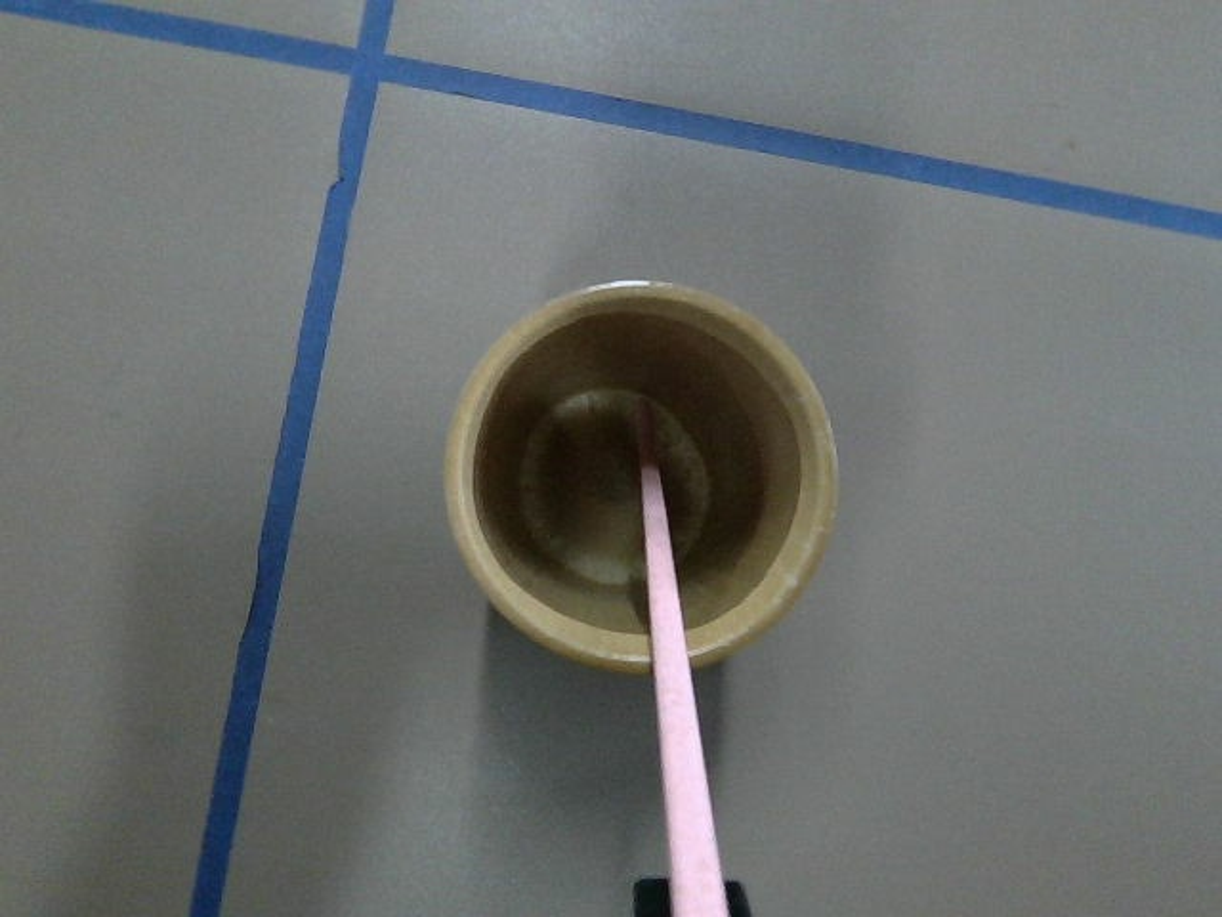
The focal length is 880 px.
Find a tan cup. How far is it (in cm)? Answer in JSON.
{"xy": [541, 457], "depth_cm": 29.3}
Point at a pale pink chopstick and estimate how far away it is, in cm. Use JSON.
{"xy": [680, 759], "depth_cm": 15.2}
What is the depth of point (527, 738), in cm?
30.9
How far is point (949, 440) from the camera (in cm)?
32.3
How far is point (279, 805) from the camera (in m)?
0.302
